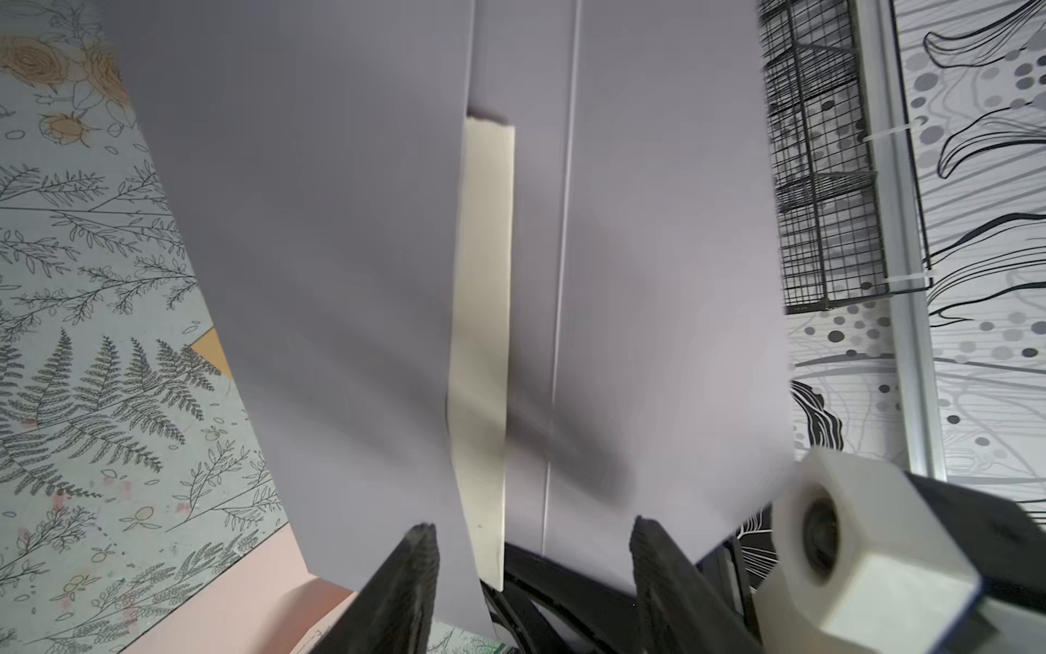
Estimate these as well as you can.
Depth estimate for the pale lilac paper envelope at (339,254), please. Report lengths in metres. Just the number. 0.090
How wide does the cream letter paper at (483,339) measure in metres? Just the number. 0.015
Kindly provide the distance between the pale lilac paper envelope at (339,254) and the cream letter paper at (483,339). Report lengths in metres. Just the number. 0.040
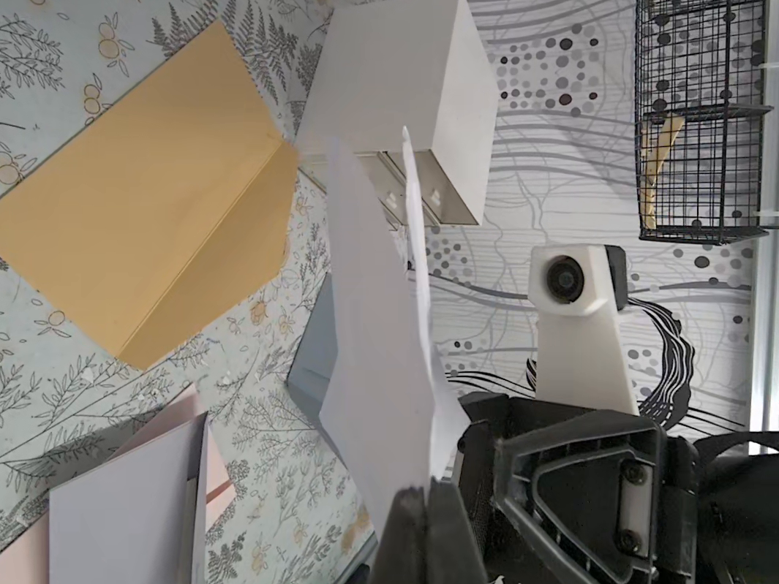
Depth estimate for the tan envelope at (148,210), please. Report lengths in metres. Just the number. 0.336
